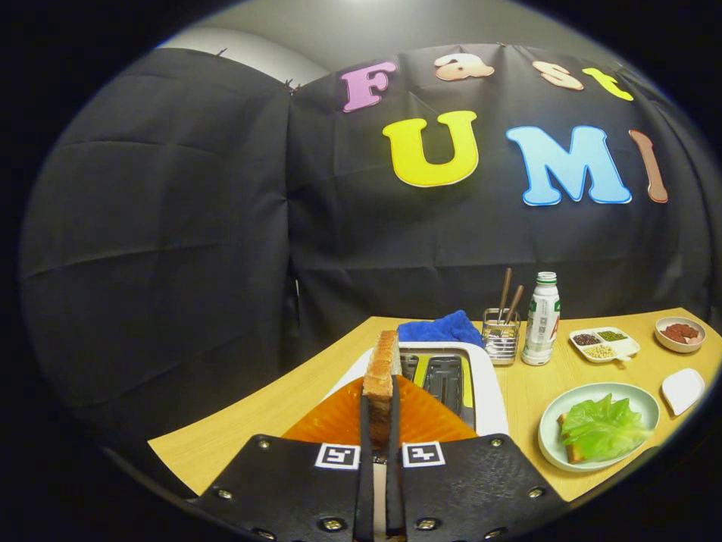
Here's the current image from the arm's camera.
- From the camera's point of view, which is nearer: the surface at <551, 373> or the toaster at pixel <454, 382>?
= toaster at pixel <454, 382>
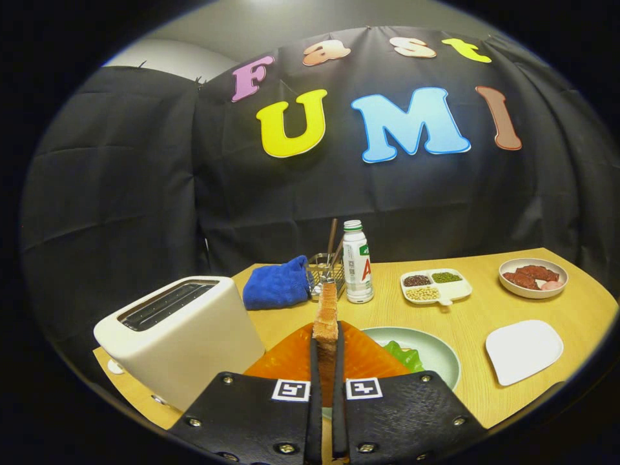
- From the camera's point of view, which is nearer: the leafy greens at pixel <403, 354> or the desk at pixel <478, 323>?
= leafy greens
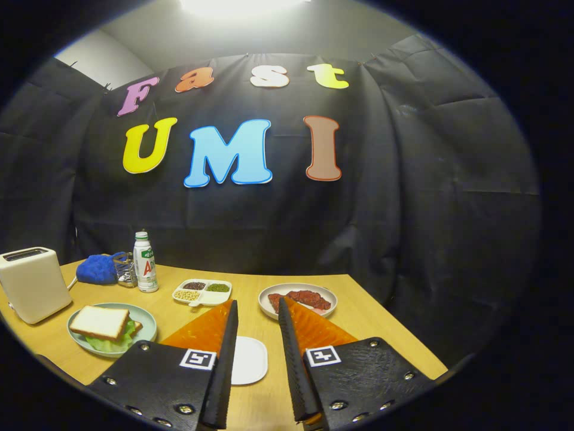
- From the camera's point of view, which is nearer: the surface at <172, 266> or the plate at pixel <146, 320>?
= plate at pixel <146, 320>
